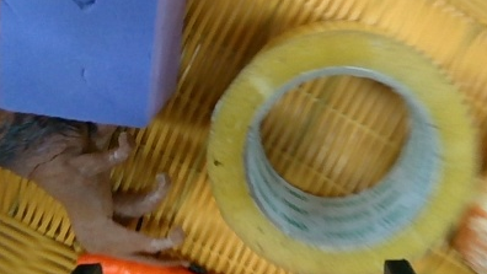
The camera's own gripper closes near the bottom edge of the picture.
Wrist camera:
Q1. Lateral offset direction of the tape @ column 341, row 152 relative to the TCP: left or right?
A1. right

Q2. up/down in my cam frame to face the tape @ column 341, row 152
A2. The answer is up.

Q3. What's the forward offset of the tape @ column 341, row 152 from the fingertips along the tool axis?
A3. Still 7.4 cm.

